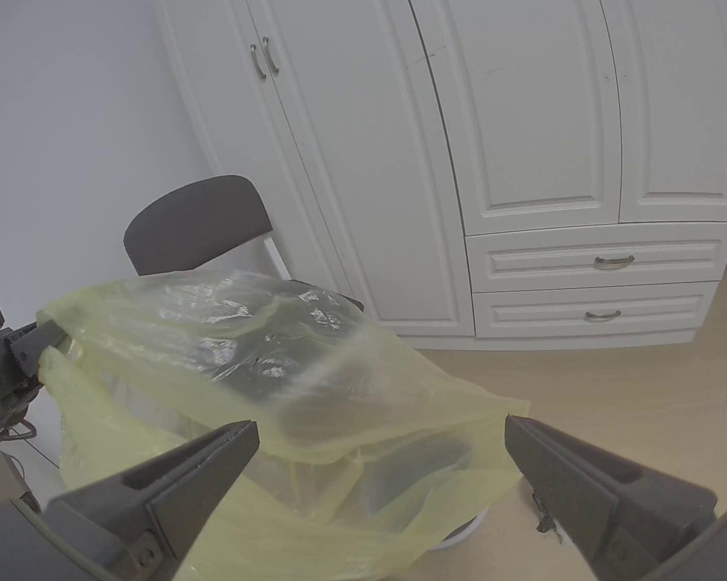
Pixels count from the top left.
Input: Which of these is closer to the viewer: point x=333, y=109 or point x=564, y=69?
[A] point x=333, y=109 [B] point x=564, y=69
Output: B
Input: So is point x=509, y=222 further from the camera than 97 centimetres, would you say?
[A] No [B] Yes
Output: A
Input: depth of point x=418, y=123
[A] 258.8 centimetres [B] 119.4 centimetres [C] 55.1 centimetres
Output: C
